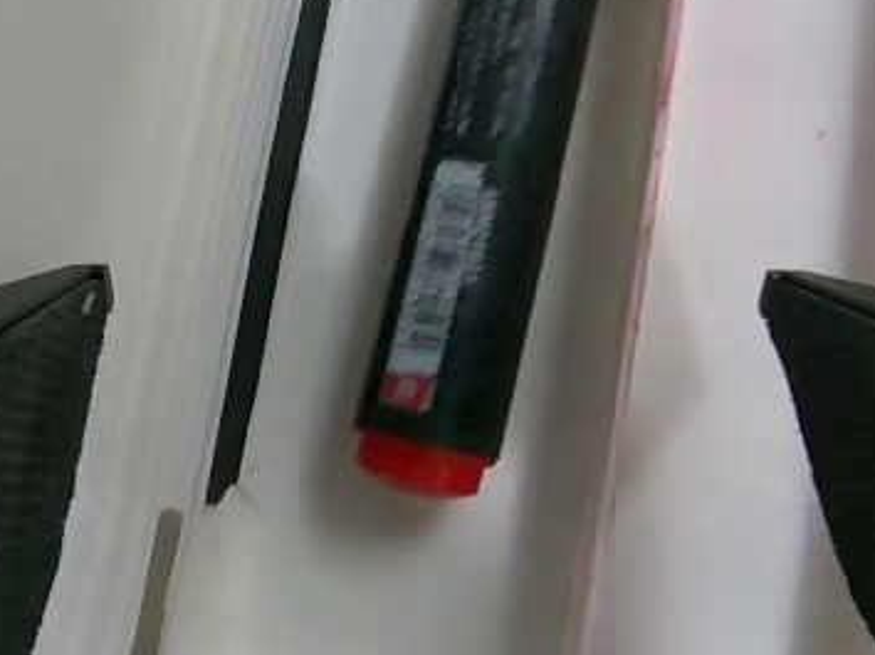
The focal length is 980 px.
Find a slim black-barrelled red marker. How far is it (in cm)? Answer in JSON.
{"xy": [441, 386], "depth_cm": 12.0}
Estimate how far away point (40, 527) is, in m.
0.083
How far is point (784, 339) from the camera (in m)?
0.101
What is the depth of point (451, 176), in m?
0.124
